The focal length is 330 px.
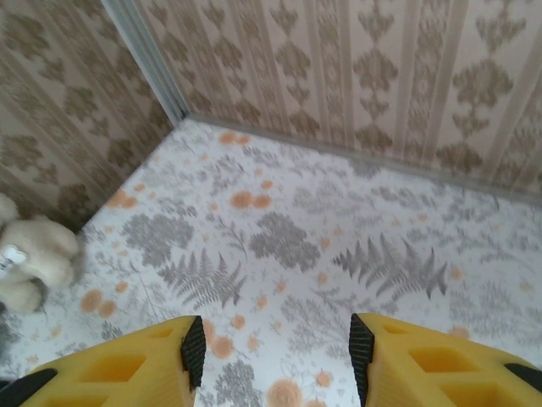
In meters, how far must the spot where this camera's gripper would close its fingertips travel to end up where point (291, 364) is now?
0.37

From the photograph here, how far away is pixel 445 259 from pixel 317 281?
183 mm

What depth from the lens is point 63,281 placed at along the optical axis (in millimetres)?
555

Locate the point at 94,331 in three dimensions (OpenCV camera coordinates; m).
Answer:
(-0.282, 0.201, 0.516)

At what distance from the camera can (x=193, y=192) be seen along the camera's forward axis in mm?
646

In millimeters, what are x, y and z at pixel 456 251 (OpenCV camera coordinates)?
(258, 68, 463)

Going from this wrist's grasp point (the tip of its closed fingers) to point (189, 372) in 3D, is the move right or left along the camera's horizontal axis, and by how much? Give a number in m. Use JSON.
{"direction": "left", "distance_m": 0.022}

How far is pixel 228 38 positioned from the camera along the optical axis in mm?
592

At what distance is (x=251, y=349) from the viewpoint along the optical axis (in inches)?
17.56

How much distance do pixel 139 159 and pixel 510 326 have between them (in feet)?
2.56

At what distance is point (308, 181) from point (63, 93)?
1.607 ft

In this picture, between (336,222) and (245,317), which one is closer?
(245,317)

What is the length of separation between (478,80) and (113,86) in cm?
66.8

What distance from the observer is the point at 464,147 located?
507 mm

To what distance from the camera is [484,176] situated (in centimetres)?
52.8

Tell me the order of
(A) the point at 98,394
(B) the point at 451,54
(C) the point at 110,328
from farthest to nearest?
(C) the point at 110,328, (B) the point at 451,54, (A) the point at 98,394

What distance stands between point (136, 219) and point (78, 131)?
0.719 feet

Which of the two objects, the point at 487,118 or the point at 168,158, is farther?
the point at 168,158

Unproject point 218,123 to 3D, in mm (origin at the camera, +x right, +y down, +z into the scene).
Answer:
(-128, -187, 774)

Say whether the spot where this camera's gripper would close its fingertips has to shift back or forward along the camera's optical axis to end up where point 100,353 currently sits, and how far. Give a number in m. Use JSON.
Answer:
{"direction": "back", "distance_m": 0.024}

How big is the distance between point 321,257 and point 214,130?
40.3cm

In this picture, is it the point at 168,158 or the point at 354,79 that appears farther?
the point at 168,158

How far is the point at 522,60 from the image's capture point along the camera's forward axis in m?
0.38

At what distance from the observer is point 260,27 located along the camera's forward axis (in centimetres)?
53.8

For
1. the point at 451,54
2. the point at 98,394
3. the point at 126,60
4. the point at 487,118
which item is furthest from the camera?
the point at 126,60

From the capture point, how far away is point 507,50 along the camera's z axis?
380mm

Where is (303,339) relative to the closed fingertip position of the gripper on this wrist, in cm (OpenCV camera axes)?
(3.9, 14.6, 34.6)
